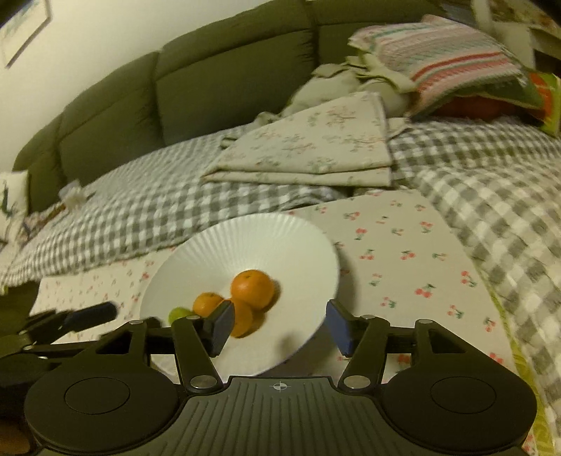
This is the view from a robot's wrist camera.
**Question:** What distance is the spot at <302, 228> from the camera at?
**Answer:** about 0.281 meters

**Question:** How far is the spot at <277, 22> from me, looking through this camera?
**Answer:** about 0.614 meters

**Question:** Work out how far the spot at <165, 318> is from the camera's viewpoint.
**Answer:** about 0.249 meters

**Question:** whats closer to the camera the spot at <459, 128> or the spot at <322, 386>
**Answer:** the spot at <322, 386>

**Question:** camera to the spot at <431, 246> distance pls
**Answer:** about 0.228 meters

**Question:** From this vantage point, how far off is the spot at <265, 151>?
**Answer:** about 0.415 meters

